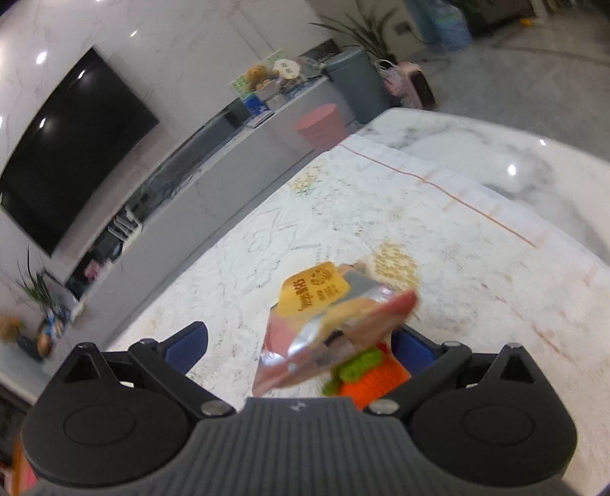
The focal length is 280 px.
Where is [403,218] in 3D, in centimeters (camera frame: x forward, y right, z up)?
(25.7, 9.6, 3.8)

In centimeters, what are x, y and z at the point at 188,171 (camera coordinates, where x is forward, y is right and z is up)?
(160.1, -68.6, 53.6)

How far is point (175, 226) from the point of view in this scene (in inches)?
58.57

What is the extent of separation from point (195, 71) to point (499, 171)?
1668 mm

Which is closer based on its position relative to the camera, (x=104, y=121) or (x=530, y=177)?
(x=530, y=177)

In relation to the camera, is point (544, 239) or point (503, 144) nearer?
point (544, 239)

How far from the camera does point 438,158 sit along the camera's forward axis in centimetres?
28.5

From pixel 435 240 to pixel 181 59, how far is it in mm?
1708

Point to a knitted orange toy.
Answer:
(376, 378)

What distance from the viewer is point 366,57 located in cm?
114.9

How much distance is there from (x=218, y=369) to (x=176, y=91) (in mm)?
1632

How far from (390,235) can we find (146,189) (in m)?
1.717

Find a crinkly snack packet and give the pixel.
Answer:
(328,324)

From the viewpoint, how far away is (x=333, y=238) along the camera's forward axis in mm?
296

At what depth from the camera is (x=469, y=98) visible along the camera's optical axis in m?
1.036

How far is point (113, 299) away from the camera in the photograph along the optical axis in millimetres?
1548

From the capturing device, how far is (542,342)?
12.3cm

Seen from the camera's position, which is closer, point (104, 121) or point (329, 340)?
point (329, 340)

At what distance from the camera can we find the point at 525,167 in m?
0.204
